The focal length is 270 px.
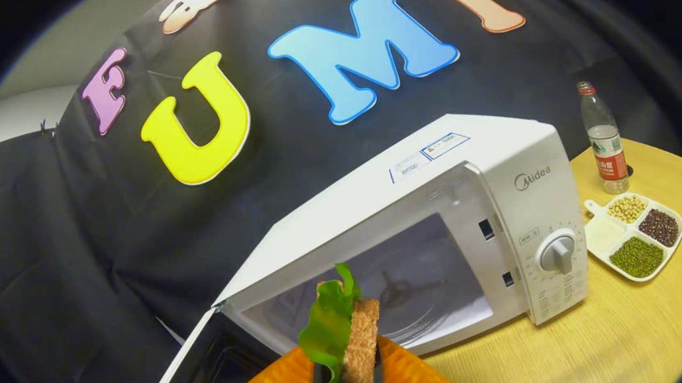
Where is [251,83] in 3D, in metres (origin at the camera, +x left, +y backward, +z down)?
(0.190, -0.499, -0.272)

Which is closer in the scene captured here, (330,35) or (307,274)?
(307,274)

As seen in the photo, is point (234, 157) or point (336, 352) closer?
point (336, 352)

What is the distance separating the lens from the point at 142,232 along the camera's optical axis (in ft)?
1.954

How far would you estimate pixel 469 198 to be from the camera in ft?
0.604

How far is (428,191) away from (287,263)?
0.441 feet

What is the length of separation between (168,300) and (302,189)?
622 millimetres

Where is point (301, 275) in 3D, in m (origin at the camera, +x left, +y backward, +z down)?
(0.035, -0.215, 0.083)

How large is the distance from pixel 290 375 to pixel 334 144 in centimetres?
47.3

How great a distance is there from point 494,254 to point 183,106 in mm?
677

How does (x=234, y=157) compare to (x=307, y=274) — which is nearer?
(x=307, y=274)

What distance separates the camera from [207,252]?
58.5 centimetres

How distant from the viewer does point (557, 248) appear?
16.1 centimetres

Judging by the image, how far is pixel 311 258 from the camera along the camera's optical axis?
0.208 metres

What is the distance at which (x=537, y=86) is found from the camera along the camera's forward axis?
1.420 feet

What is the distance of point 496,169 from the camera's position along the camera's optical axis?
159 millimetres

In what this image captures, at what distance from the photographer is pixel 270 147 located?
1.716 feet

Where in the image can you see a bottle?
(602, 140)
